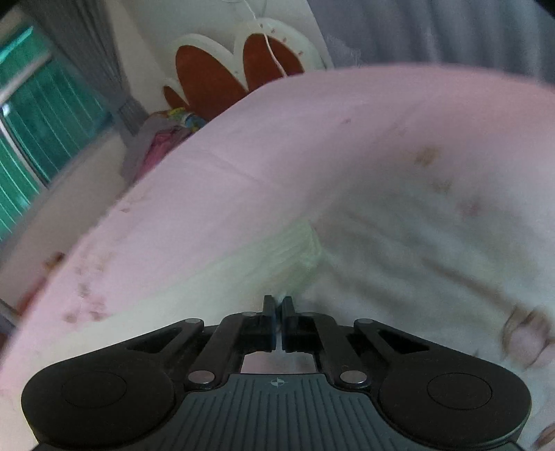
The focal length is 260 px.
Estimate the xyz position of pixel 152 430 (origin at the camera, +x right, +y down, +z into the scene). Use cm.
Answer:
(-2.4, 3.7, 3.6)

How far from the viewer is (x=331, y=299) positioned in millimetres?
159

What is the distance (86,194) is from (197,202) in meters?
1.725

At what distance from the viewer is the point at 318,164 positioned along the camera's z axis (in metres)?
0.262

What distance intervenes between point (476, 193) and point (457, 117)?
134 millimetres

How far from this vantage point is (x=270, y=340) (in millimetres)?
94

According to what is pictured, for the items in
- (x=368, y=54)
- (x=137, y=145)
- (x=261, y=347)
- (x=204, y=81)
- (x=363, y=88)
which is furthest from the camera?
(x=137, y=145)

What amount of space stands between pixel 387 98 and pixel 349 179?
0.190 metres

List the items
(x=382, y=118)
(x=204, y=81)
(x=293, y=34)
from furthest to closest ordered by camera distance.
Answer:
(x=204, y=81) → (x=293, y=34) → (x=382, y=118)

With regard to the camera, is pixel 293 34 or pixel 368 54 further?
pixel 293 34

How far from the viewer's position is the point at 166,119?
1.179 m

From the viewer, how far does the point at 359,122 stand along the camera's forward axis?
0.287 meters

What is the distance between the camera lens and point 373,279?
155mm

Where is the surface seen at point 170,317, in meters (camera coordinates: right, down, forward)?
(-0.090, 0.065, 0.197)

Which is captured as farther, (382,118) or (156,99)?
(156,99)

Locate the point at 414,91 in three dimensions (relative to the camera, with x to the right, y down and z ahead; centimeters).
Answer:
(19.7, -21.4, 29.0)

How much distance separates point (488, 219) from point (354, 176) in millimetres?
125

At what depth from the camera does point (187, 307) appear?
0.198m

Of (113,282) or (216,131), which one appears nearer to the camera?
(113,282)

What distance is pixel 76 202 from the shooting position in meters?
1.429

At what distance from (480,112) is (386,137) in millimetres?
137

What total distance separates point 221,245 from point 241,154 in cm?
17.8

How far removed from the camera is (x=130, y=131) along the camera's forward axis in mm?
1485
